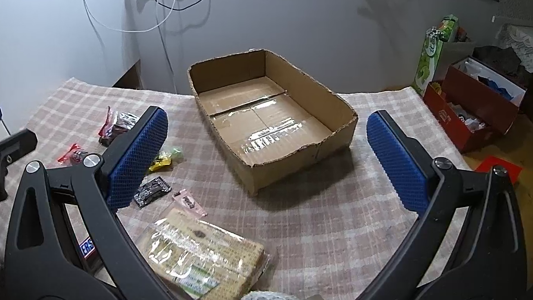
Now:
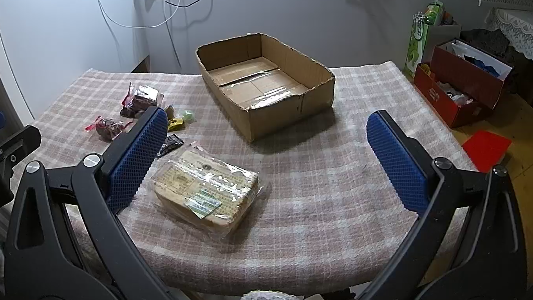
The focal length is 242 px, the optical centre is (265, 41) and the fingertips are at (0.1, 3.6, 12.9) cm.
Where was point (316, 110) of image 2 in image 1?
[331, 153]
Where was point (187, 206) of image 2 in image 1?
[178, 284]
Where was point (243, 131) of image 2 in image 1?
[243, 180]
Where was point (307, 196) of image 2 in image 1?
[321, 266]
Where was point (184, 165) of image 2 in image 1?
[172, 233]
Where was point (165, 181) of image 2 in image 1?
[149, 248]
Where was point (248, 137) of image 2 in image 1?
[249, 190]
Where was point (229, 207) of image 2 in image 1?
[229, 288]
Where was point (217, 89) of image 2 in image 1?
[211, 121]
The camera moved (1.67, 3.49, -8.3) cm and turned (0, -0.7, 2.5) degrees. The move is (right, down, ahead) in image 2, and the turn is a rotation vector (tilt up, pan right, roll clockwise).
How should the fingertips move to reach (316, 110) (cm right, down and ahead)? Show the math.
Same point in image 1: (331, 153)
Lens distortion: too large to triangulate
Depth by eye ≈ 36.9 cm
Right of the camera ≈ 8.1 cm
Down from the camera ≈ 11.0 cm
From the fingertips = (right, down, depth) - fingertips = (8.1, 11.0, 36.9) - (0.1, 3.6, 12.9) = (8.0, 7.4, 24.0) cm
If I closed now, would that point be between the fingertips? no
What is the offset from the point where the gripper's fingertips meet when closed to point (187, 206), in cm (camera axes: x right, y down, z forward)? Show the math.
Same point in image 1: (178, 284)
Lens distortion: too large to triangulate
Depth by eye ≈ 19.4 cm
Right of the camera ≈ -7.9 cm
Down from the camera ≈ 16.7 cm
From the fingertips = (right, down, depth) - fingertips = (-7.9, 16.7, 19.4) - (0.1, 3.6, 12.9) = (-8.0, 13.1, 6.5) cm
If I closed now, would that point be between the fingertips? no
